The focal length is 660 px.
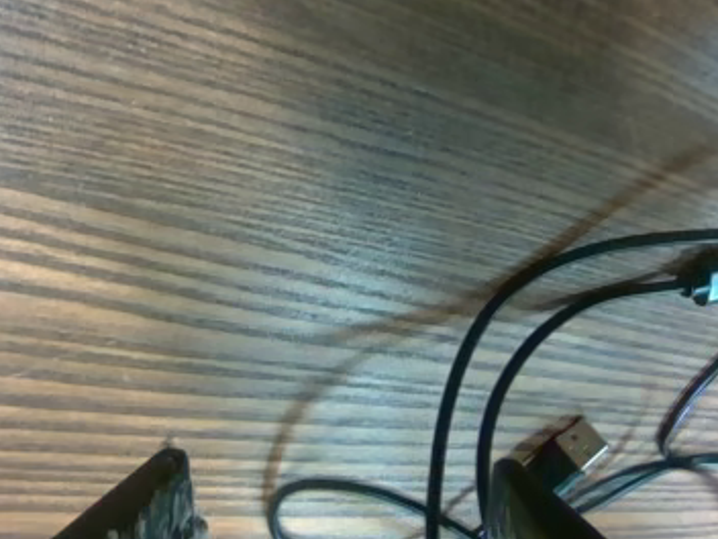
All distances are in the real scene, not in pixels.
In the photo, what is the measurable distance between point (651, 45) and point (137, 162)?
10.1 cm

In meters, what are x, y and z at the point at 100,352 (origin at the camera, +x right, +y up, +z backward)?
(-0.054, -0.017, -0.138)

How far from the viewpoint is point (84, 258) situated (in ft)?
0.40

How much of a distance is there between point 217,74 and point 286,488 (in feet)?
0.42

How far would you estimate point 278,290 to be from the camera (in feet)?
0.47

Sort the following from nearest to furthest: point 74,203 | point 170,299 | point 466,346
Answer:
1. point 74,203
2. point 170,299
3. point 466,346

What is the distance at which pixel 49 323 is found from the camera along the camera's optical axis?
13.0 centimetres

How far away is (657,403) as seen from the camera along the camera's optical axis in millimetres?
229

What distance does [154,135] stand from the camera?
4.38 inches

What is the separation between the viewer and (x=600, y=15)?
123mm

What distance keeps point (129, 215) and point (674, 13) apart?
0.11m

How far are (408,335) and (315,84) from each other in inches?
2.88

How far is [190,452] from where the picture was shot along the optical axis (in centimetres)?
16.9

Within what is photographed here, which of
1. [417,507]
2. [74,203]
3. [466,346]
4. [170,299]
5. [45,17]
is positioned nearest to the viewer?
[45,17]

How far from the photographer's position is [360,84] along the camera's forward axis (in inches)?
4.60

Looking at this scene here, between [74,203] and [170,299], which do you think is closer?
[74,203]

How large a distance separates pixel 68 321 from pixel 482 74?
0.308 ft

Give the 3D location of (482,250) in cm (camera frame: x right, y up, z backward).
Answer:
(2.8, 0.5, -15.4)

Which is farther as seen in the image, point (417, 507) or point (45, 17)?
point (417, 507)

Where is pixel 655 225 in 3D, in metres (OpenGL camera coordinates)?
(0.075, 0.011, -0.168)

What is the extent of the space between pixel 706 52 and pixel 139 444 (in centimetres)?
15.5

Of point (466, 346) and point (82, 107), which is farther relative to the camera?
point (466, 346)

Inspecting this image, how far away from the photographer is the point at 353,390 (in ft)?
0.57
